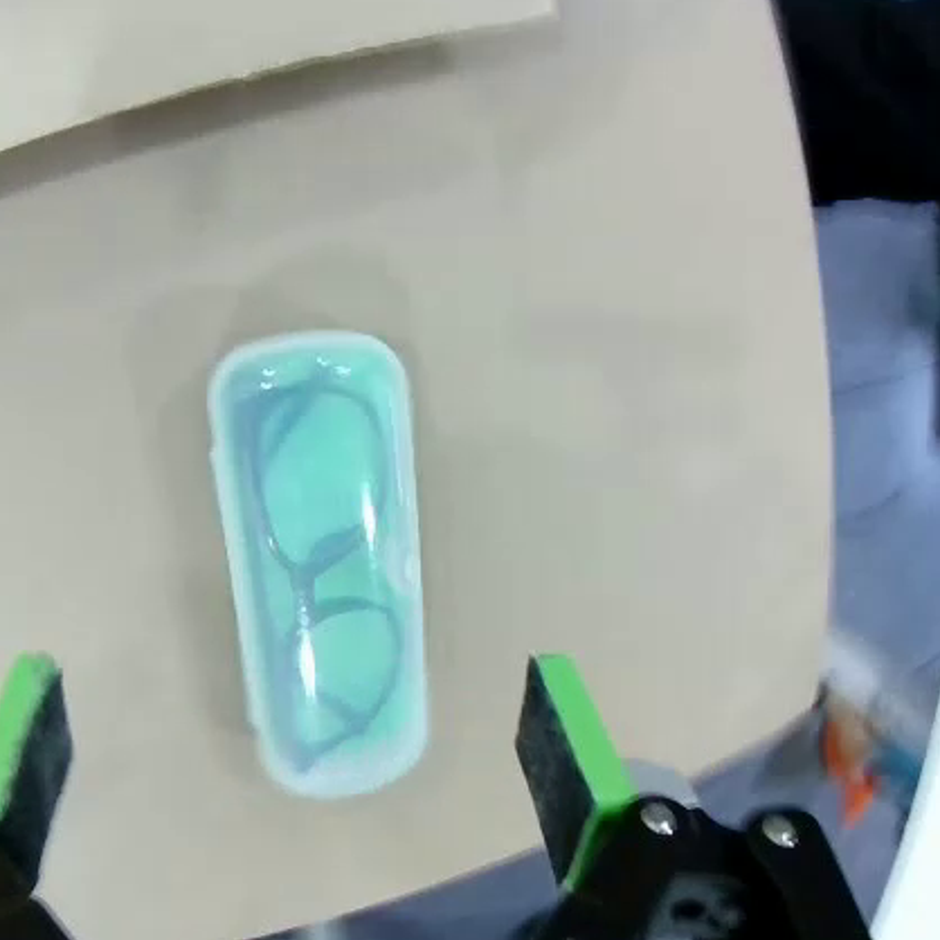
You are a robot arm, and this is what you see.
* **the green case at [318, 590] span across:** 6.2cm
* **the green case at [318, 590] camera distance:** 25.4cm
